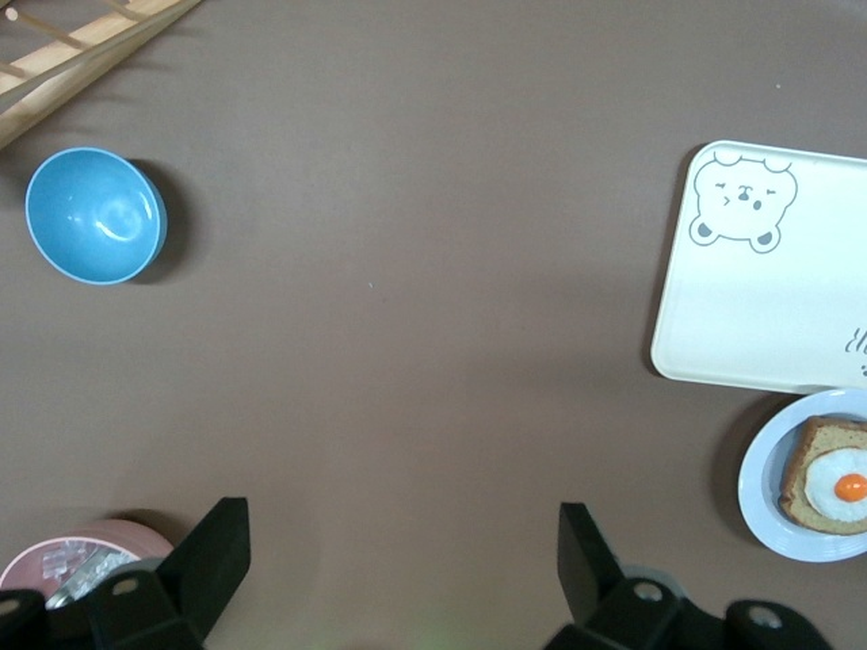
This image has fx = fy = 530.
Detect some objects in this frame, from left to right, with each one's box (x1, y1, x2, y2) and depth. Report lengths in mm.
- pink bowl: [0, 519, 172, 599], 599 mm
- wooden dish rack: [0, 0, 200, 149], 509 mm
- blue bowl: [26, 148, 167, 284], 561 mm
- white tray: [652, 141, 867, 394], 594 mm
- white plate: [738, 389, 867, 562], 609 mm
- bread slice: [779, 417, 867, 535], 586 mm
- fried egg: [805, 448, 867, 523], 594 mm

